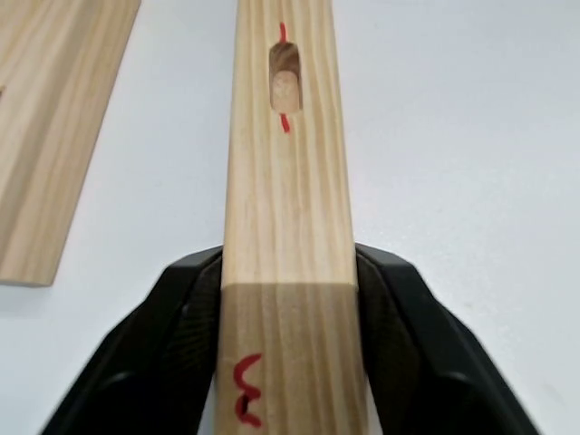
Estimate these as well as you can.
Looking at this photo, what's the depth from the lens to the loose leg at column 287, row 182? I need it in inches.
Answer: 3.6 in
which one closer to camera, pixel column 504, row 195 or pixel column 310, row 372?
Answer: Pixel column 310, row 372
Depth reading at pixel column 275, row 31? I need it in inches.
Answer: 4.4 in
